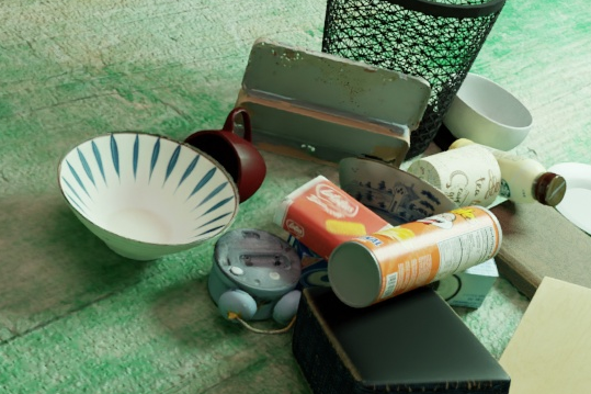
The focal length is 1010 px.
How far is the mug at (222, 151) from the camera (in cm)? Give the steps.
Edge pixels: (192, 133), (251, 196)
Real size across the line of sight: about 9.5 cm
Size in the image = sqrt((251 - 192)^2 + (196 - 133)^2) = 86 px
Distance from the camera = focal length * real size / size in the image = 1010 * 9.5 / 86 = 111.6 cm
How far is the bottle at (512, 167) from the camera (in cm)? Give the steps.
Edge pixels: (448, 149), (566, 187)
Real size across the line of sight: about 15.3 cm
Size in the image = sqrt((566 - 448)^2 + (187 - 149)^2) = 124 px
Distance from the camera = focal length * real size / size in the image = 1010 * 15.3 / 124 = 124.6 cm
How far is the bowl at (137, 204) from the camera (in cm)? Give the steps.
Edge pixels: (62, 195), (238, 195)
Real size across the line of sight: about 17.6 cm
Size in the image = 238 - 62 = 176 px
Distance from the camera = focal length * real size / size in the image = 1010 * 17.6 / 176 = 101.0 cm
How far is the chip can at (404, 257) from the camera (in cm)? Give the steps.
Edge pixels: (329, 283), (499, 222)
Real size across the line of sight: about 17.7 cm
Size in the image = sqrt((499 - 329)^2 + (283 - 222)^2) = 181 px
Distance from the camera = focal length * real size / size in the image = 1010 * 17.7 / 181 = 98.8 cm
